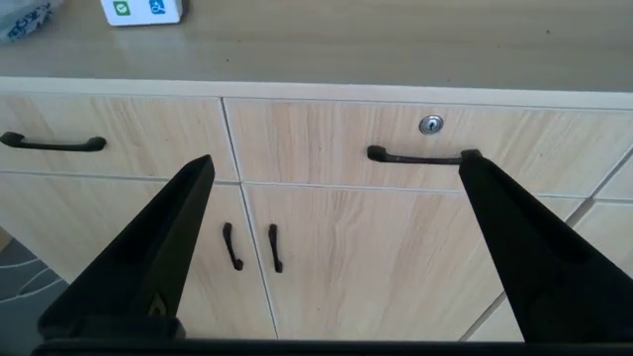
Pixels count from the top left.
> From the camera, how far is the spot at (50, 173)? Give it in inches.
Roughly 20.1 in.
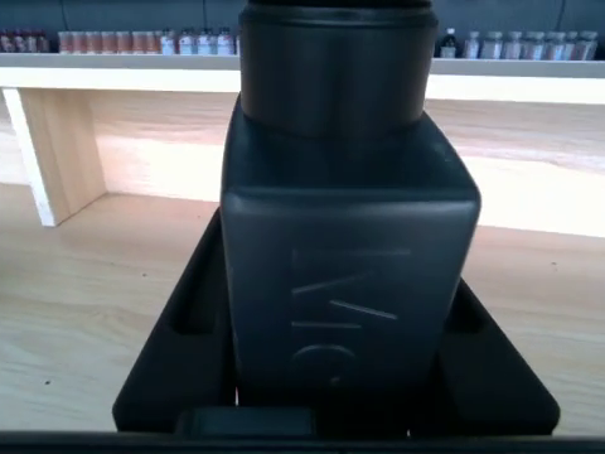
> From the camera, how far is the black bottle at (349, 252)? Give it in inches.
Roughly 2.4 in.
